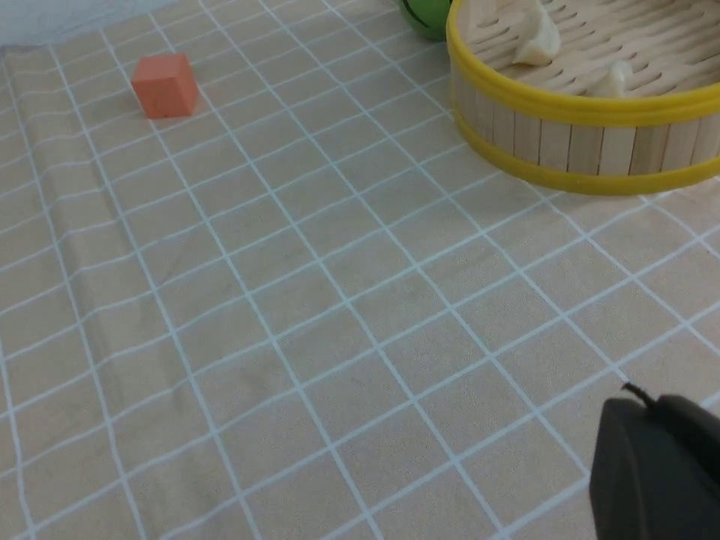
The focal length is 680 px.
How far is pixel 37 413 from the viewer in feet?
1.23

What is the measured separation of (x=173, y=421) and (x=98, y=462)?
41 millimetres

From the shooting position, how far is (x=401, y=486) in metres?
0.32

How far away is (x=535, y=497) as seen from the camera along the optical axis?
11.87 inches

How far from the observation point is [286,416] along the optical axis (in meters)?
0.35

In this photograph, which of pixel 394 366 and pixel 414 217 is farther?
pixel 414 217

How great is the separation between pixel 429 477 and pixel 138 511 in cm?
14.0

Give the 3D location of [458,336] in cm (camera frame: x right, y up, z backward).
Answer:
(5.4, -3.6, -36.6)

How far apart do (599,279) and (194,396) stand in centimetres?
23.2

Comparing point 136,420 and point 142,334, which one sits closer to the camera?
point 136,420

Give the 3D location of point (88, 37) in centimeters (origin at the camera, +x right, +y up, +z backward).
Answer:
(-25.7, 22.1, -65.8)

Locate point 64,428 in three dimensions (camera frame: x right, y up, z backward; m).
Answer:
(-0.157, -0.085, -0.367)

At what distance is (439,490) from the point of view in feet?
1.02

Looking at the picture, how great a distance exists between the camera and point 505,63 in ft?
1.52

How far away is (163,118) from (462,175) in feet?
0.82

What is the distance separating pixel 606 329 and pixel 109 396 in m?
0.27

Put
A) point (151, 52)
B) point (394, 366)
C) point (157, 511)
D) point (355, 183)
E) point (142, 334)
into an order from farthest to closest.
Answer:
point (151, 52), point (355, 183), point (142, 334), point (394, 366), point (157, 511)

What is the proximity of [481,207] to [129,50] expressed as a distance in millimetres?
385

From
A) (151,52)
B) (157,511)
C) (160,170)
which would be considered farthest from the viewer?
(151,52)

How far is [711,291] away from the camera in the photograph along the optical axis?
358 millimetres

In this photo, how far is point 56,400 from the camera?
38.0 cm

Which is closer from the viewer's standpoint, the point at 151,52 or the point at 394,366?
the point at 394,366

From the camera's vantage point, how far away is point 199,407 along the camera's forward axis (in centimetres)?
36.1
